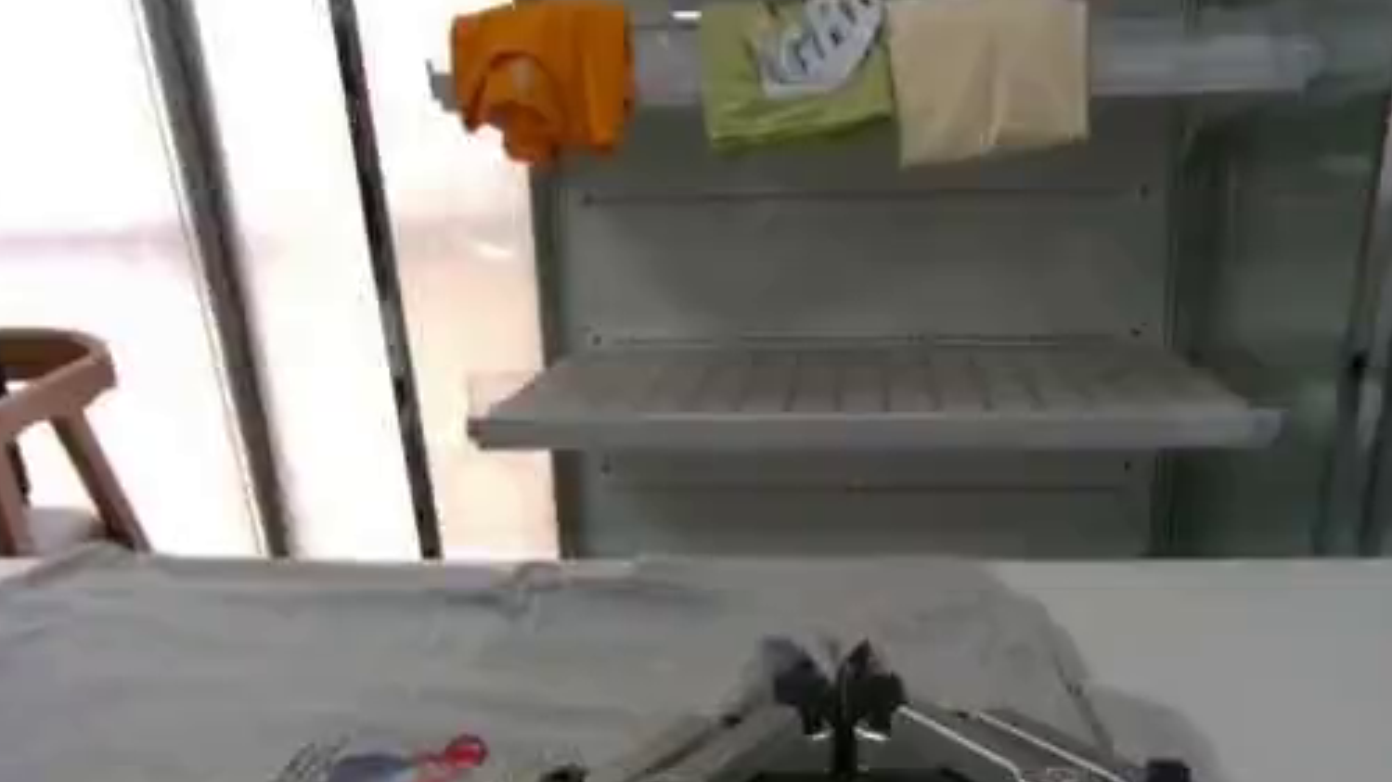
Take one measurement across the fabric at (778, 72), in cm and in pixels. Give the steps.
Real span ≈ 18.5 cm
Opposite edges: (702, 78), (888, 64)
Span in the image = √((888 − 702)² + (78 − 64)²) = 187 px
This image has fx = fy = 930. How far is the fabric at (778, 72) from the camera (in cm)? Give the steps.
Depth = focal length × real span / span in the image = 930 × 18.5 / 187 = 92.0 cm
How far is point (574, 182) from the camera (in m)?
1.32
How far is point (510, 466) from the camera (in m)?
1.68
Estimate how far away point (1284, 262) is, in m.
1.03
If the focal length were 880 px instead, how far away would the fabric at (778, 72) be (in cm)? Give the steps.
Depth = focal length × real span / span in the image = 880 × 18.5 / 187 = 87.1 cm
